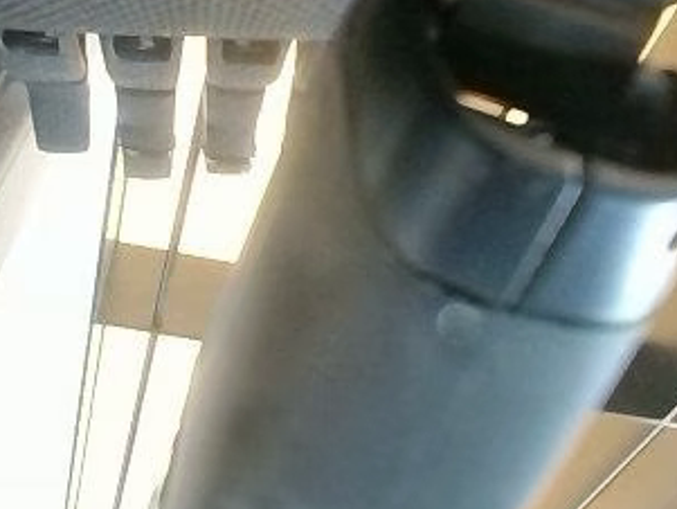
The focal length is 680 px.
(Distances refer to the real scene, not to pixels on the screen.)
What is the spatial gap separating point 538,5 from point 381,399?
0.104ft

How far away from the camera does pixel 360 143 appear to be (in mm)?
49

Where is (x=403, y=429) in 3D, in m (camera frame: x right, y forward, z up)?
(0.005, 0.052, -0.013)

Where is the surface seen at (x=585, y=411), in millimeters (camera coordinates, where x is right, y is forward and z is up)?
(19, 57, -12)

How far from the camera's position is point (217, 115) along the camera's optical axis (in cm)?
15.2

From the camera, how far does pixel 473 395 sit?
0.051 meters

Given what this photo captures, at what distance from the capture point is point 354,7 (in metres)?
0.057

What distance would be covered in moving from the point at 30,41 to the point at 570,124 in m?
0.100

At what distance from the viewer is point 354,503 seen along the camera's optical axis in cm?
5.5

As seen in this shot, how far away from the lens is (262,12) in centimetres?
8.6

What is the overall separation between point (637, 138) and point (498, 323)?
0.056 feet

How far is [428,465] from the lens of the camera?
2.12 inches

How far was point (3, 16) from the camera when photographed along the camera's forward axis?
8.7 centimetres

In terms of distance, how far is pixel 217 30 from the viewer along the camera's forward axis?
0.296ft

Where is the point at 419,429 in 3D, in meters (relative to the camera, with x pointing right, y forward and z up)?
(0.006, 0.052, -0.013)

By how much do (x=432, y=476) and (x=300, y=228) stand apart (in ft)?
0.070
